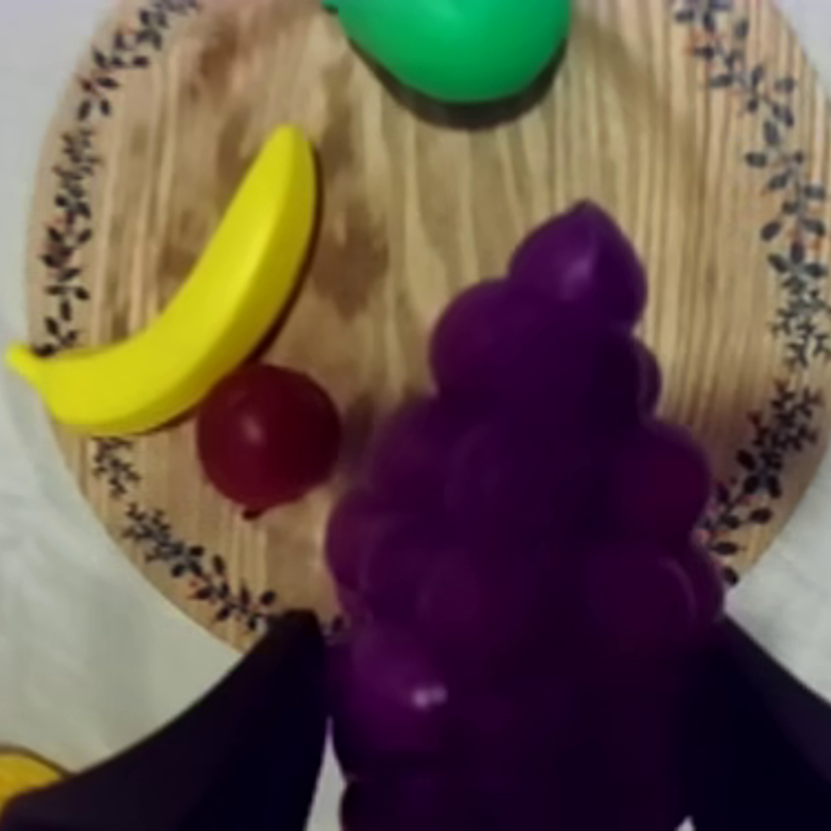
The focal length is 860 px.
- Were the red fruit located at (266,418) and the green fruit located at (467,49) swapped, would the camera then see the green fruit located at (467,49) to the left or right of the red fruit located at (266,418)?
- left
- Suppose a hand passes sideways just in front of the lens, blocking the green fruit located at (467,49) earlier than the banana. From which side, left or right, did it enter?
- right
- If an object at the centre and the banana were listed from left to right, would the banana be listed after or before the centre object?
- before
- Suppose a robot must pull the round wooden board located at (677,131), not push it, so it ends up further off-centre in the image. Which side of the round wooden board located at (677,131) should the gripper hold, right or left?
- right
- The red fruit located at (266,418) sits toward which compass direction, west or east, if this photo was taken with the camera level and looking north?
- west
